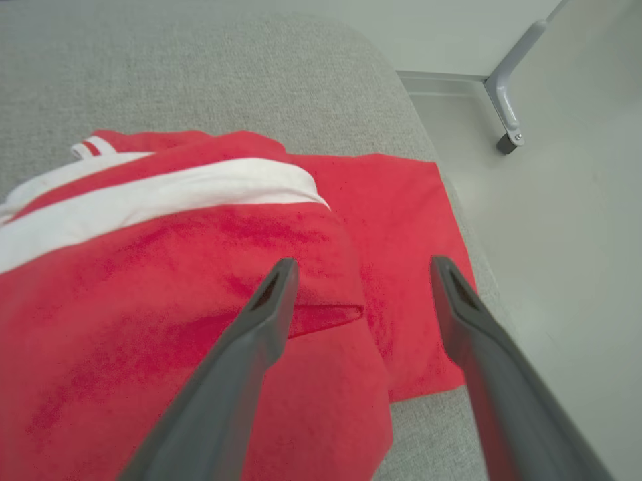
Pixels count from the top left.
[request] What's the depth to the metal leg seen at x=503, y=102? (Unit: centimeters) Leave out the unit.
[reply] 79.7
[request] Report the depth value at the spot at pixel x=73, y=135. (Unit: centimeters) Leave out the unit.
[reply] 19.2
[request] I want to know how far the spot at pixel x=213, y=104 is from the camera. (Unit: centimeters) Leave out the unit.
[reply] 22.8
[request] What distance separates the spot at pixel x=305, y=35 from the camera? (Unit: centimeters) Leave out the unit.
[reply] 29.5
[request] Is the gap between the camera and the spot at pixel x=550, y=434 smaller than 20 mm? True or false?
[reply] false
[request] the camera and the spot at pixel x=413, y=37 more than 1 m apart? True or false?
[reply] false
